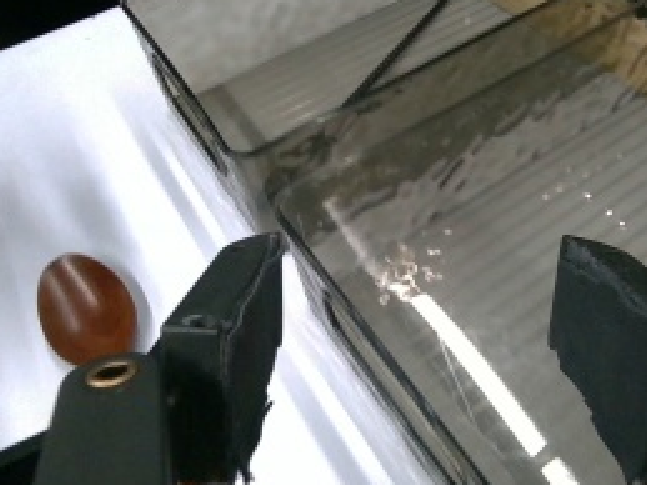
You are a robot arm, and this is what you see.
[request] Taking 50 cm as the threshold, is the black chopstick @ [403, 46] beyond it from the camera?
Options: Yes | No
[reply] No
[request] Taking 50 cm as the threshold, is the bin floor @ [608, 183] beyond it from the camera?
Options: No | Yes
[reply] No
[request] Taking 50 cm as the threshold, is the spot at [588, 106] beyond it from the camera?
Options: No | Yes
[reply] No
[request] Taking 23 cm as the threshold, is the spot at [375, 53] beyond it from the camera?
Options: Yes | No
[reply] Yes
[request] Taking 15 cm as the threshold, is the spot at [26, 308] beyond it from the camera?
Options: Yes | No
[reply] Yes
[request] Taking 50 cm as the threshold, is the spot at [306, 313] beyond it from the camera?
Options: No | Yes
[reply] No
